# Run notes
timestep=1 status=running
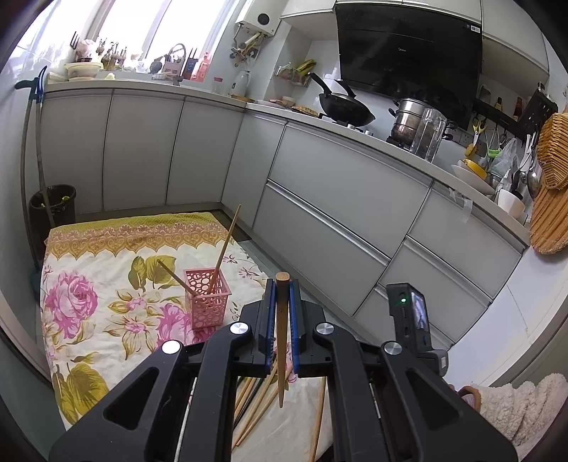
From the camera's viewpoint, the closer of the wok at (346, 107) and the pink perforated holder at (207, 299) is the pink perforated holder.
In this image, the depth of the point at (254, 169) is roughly 119.3 centimetres.
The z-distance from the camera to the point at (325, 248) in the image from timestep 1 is 93.4 centimetres.
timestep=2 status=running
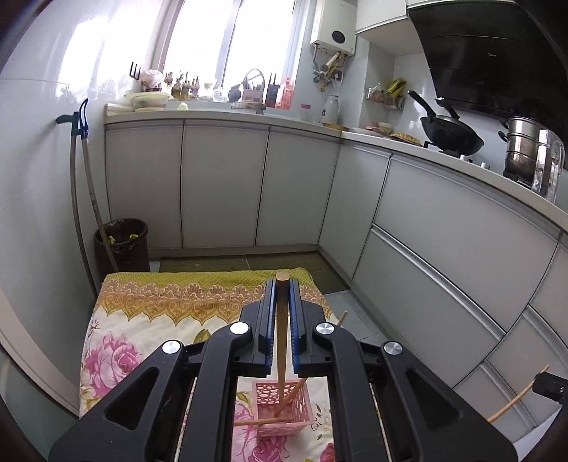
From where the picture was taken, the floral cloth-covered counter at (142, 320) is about 38.4 centimetres away.
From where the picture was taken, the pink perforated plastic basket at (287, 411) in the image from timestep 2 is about 27.3 centimetres away.
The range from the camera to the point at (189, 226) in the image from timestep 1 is 67.4 centimetres.
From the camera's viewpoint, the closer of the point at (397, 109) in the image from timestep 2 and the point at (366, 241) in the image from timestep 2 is the point at (366, 241) in the image from timestep 2.
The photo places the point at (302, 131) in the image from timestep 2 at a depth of 100.8 centimetres.
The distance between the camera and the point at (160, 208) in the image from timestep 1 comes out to 117.3 centimetres.
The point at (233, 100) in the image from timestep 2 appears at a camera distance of 129.7 centimetres.
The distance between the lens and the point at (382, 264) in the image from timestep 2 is 86.0 centimetres.
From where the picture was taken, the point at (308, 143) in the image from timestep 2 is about 105.0 centimetres away.
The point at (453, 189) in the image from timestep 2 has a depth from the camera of 53.2 centimetres.
